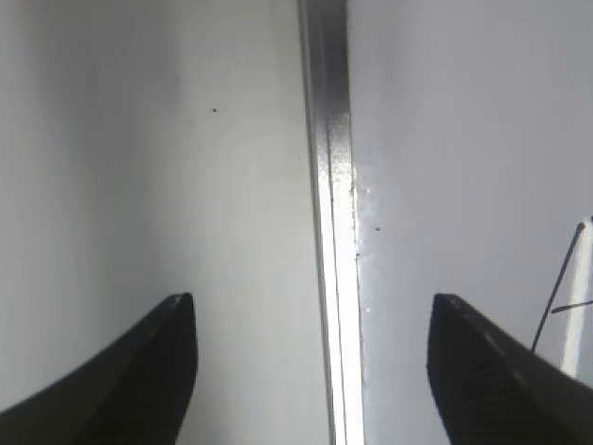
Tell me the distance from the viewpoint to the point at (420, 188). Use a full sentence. Looking through the camera, the point at (420, 188) is about 20.5 cm away.
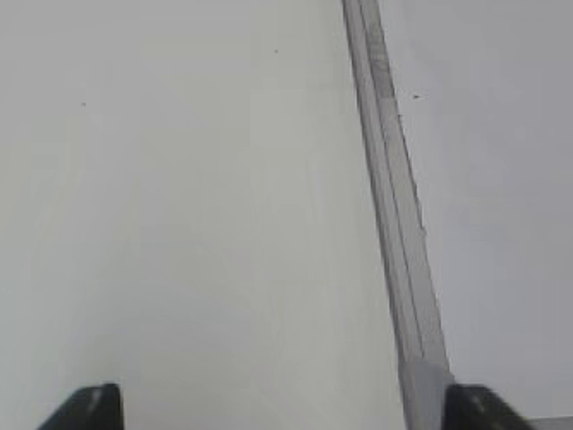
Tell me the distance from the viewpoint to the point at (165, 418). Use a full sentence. Looking through the camera, the point at (165, 418) is about 35.0 cm away.
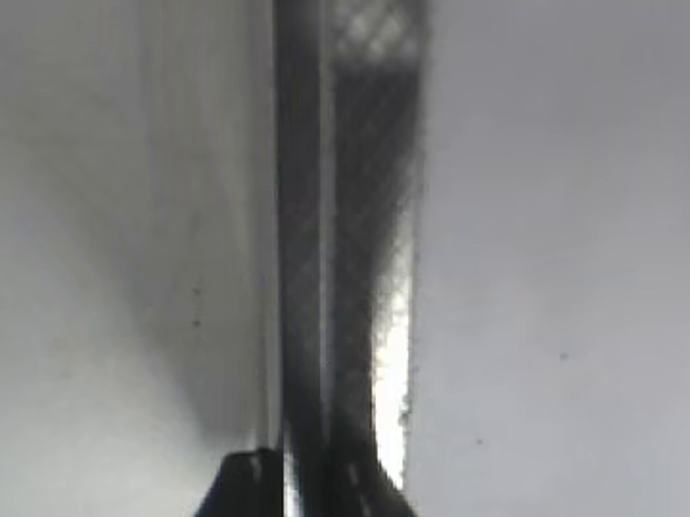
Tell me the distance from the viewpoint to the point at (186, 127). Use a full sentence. Looking through the camera, the point at (186, 127) is about 8.7 cm away.
